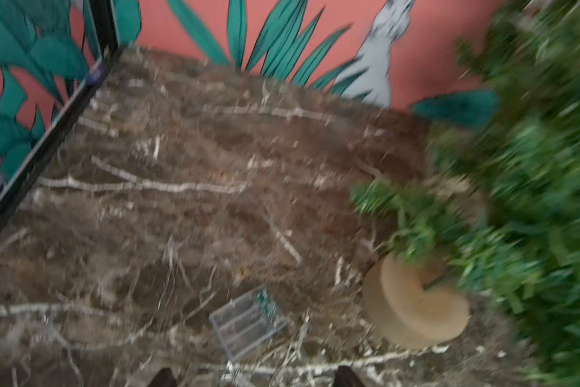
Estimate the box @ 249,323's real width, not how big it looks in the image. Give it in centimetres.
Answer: 7.9 centimetres
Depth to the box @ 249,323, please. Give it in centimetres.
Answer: 35.1 centimetres
